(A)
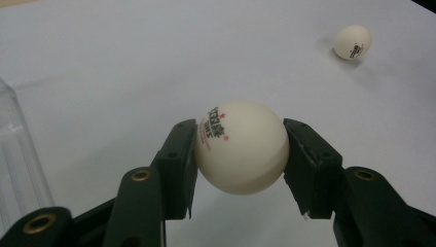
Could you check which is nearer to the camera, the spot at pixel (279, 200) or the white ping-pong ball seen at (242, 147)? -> The white ping-pong ball seen at (242, 147)
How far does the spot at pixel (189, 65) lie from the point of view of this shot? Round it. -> 0.24 metres
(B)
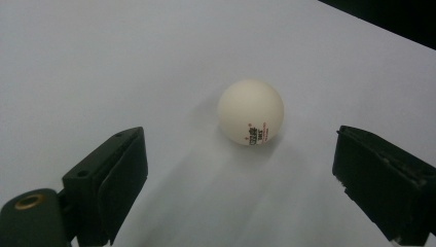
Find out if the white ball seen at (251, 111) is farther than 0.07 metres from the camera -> Yes
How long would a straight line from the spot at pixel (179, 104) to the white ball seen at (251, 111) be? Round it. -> 0.06 metres
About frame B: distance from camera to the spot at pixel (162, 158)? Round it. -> 0.13 metres
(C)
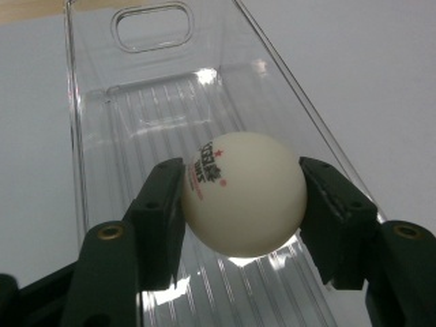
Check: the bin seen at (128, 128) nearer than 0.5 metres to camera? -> Yes
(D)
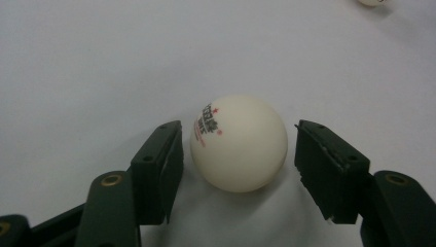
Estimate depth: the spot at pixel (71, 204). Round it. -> 0.09 metres
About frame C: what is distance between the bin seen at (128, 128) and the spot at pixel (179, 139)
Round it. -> 0.04 metres
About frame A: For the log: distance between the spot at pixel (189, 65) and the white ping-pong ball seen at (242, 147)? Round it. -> 0.19 metres
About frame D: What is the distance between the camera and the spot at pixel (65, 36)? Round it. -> 0.14 metres
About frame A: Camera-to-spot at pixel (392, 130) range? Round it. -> 0.23 metres
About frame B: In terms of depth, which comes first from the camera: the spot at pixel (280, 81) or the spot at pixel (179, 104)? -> The spot at pixel (179, 104)
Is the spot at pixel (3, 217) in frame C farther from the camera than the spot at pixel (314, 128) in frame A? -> No
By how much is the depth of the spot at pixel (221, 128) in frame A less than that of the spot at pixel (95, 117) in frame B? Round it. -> 0.07 metres
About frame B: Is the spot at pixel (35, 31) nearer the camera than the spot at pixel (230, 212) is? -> No
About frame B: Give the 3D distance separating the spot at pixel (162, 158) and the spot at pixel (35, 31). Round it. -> 0.16 metres
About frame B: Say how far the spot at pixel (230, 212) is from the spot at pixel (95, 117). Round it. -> 0.10 metres
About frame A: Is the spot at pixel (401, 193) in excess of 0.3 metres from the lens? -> No
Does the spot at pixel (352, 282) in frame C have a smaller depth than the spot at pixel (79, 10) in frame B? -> Yes
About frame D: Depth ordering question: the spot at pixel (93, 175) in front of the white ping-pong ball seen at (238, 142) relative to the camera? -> No
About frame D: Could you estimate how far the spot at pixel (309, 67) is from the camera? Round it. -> 0.15 metres
